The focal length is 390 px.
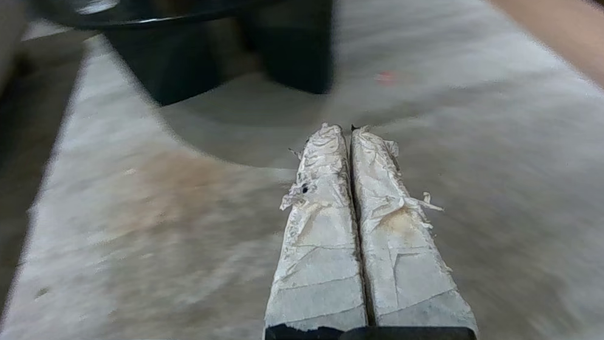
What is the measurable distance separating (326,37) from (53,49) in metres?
1.230

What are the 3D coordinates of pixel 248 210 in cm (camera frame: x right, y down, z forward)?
(-12.5, 9.2, 90.7)

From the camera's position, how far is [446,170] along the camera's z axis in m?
0.910

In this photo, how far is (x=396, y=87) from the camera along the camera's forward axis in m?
1.133

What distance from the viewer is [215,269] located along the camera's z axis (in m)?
0.818

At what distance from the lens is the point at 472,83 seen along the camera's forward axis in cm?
110.8

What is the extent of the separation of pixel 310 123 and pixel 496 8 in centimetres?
86.9

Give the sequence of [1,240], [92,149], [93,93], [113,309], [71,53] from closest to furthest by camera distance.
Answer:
[113,309]
[1,240]
[92,149]
[93,93]
[71,53]

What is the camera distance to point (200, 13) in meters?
0.677

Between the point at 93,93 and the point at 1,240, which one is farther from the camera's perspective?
the point at 93,93

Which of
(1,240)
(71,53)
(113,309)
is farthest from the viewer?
(71,53)

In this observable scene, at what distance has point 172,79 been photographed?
116.6 cm

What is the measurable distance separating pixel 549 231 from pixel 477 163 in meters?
0.213

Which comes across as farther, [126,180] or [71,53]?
[71,53]

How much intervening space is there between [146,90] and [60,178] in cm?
34.0

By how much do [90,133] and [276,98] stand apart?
0.566 m

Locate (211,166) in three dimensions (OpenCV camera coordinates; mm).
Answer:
(-234, -10, 1017)

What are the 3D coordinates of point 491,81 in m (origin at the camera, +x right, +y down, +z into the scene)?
(0.547, -0.254, 1.102)

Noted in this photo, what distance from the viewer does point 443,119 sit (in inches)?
40.26

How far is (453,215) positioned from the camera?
826 millimetres

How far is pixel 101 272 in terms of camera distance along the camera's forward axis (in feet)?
2.787

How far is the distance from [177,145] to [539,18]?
1252mm
